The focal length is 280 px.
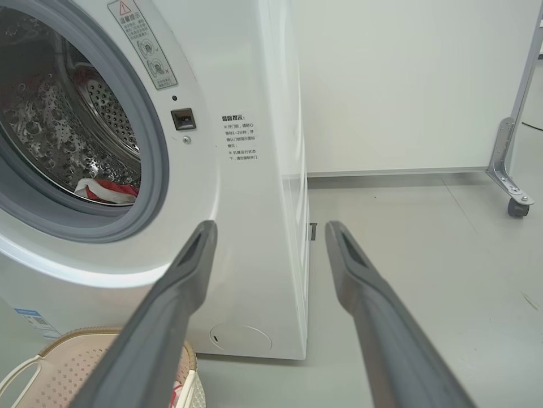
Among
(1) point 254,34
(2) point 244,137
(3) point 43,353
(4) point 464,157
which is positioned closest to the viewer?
(1) point 254,34

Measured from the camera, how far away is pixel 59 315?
1.646 ft

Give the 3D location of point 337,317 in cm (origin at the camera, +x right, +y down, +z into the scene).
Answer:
(14.3, 24.5, 59.6)

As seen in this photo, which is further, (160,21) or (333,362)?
(333,362)

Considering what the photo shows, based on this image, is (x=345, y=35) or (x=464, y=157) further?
(x=464, y=157)

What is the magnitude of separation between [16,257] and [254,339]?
1.377ft

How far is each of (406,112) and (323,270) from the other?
51.7cm

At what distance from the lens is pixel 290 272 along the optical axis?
0.372m

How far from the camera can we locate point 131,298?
1.438ft

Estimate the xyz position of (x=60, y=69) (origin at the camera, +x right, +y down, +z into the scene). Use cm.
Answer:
(-47.9, -30.6, 61.7)

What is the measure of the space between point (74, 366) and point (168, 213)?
1.210ft

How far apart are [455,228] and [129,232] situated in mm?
827

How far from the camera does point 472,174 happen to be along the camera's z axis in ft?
3.353

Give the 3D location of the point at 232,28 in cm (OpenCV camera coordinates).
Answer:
(-3.2, -14.0, 22.8)

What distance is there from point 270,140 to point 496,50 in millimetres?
791

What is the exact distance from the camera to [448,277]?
2.142 ft

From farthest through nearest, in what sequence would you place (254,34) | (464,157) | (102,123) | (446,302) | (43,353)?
(464,157) > (102,123) > (446,302) > (43,353) > (254,34)

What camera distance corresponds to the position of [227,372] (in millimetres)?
513

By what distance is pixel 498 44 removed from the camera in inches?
28.10

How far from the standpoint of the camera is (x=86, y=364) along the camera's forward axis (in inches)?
18.63

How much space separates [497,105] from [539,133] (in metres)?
0.709

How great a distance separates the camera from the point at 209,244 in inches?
3.92

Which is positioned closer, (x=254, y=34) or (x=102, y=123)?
(x=254, y=34)
